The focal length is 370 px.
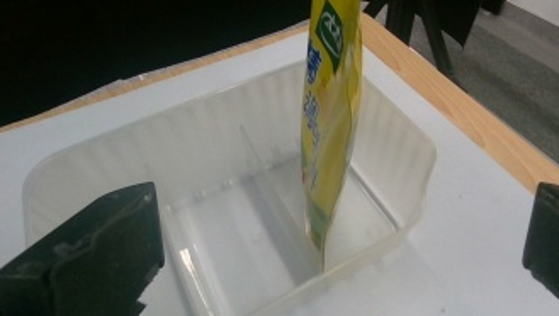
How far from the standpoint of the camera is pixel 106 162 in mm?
269

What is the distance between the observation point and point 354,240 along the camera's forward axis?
11.38 inches

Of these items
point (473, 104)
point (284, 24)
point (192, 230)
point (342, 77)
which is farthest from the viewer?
point (284, 24)

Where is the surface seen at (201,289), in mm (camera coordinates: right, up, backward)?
(-57, -98, -276)

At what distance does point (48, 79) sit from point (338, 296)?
1.200m

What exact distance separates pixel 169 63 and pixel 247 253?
3.809 ft

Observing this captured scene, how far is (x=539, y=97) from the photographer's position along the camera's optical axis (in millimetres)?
1267

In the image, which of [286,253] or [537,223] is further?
[286,253]

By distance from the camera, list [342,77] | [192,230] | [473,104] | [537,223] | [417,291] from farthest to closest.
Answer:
[473,104] → [192,230] → [417,291] → [342,77] → [537,223]

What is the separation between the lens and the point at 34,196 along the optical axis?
0.236 meters

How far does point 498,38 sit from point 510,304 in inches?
63.27

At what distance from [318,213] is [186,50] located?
123.2 cm

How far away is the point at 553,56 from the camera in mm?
1400

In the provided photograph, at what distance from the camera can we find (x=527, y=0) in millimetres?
1477

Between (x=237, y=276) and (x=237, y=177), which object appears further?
(x=237, y=177)

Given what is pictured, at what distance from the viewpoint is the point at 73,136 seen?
0.398 meters

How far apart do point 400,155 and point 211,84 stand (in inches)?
10.05

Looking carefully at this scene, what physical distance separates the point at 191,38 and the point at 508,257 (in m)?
1.228

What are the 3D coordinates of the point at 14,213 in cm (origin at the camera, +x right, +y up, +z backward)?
(-23.2, -4.9, -34.2)

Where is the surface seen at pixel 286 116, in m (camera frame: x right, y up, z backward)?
(0.006, 0.035, -0.312)

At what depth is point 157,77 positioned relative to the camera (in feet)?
1.530

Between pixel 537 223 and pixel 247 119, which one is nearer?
pixel 537 223

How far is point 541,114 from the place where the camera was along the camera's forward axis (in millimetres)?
1215
